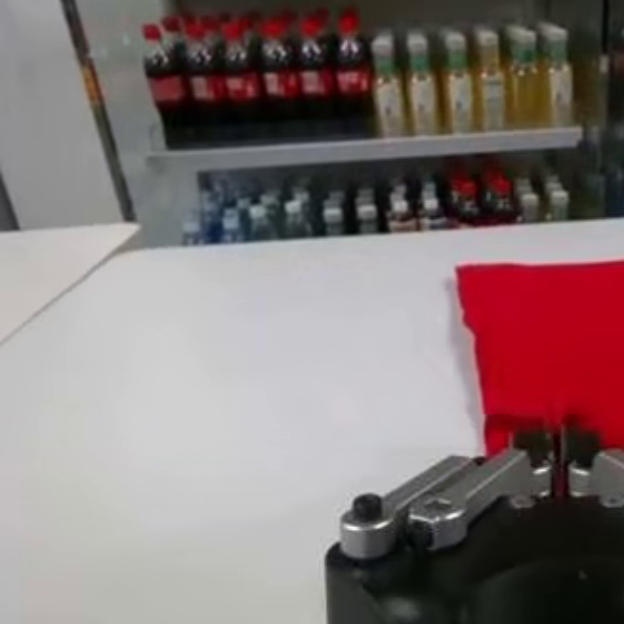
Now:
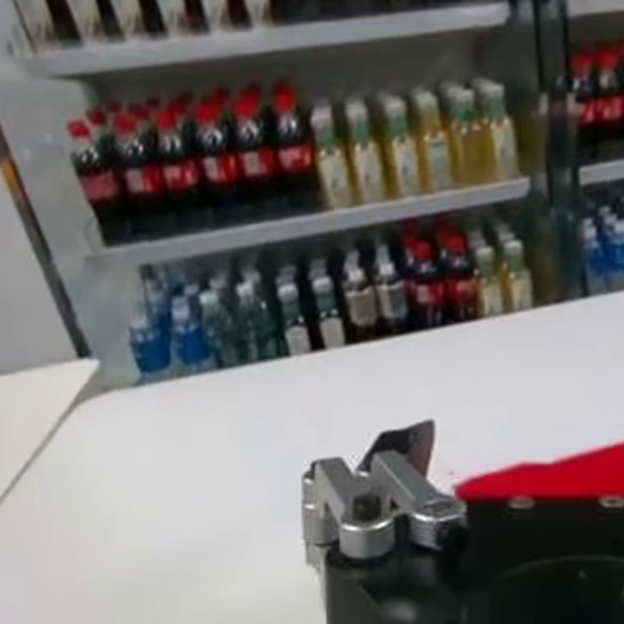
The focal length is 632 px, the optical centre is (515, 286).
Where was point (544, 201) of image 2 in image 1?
[595, 154]
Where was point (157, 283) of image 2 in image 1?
[213, 194]
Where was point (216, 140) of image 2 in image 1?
[279, 56]
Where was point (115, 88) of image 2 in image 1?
[191, 0]
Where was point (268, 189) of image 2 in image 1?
[324, 110]
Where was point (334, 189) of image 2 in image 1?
[388, 118]
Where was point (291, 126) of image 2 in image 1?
[351, 50]
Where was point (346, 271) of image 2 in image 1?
[391, 202]
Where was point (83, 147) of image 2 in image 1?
[154, 50]
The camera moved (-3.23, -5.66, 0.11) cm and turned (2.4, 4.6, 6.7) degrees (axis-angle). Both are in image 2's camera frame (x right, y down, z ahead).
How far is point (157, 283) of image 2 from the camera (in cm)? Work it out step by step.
In image 1: (213, 194)
Lens distortion: small
Without the rotation = (213, 194) rotated by (-2.4, -4.6, -6.7) degrees = (142, 258)
Shift in y = 258 - 283 = -25 px
Pixels from centre = 258 - 286 = -28 px
Depth = (focal length * move down - pixels from centre * move ahead) / shift = (632 * (-5.66) - (-28) * 0.11) / (-25) = (-3577.12 - (-3.08)) / (-25) = -3574.04 / (-25) = 143.0 cm
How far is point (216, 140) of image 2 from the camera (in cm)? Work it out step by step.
In image 1: (279, 56)
Lens distortion: small
Without the rotation = (279, 56) rotated by (-2.4, -4.6, -6.7) degrees = (198, 110)
Shift in y = 110 - 140 = -30 px
Pixels from centre = 110 - 286 = -176 px
Depth = (focal length * move down - pixels from centre * move ahead) / shift = (632 * (-5.66) - (-176) * 0.11) / (-30) = (-3577.12 - (-19.36)) / (-30) = -3557.76 / (-30) = 118.6 cm
